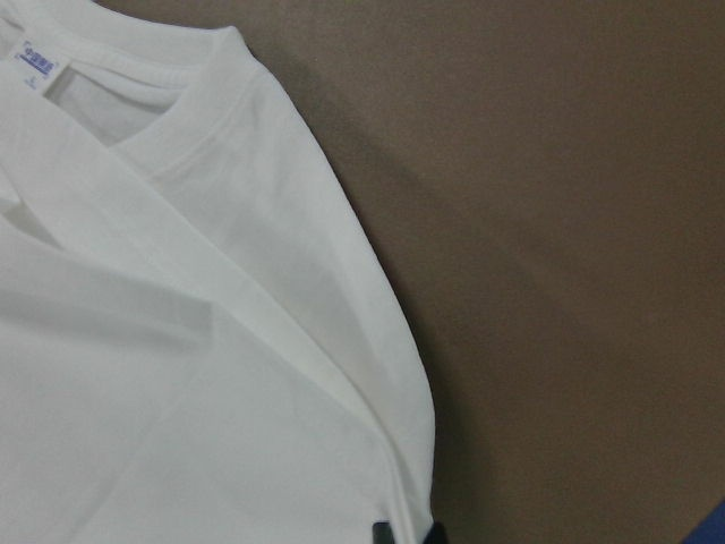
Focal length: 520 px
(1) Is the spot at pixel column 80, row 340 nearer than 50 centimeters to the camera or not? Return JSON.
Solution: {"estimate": true}
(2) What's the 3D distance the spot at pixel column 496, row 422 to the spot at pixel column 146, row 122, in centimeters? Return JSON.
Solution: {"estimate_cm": 18.7}
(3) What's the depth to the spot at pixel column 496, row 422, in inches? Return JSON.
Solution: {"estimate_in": 7.5}
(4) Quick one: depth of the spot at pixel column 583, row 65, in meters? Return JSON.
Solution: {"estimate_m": 0.191}
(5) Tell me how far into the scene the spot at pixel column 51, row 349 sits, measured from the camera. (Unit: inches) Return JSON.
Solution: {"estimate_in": 9.1}
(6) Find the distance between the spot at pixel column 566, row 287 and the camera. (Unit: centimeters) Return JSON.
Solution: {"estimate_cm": 18.8}
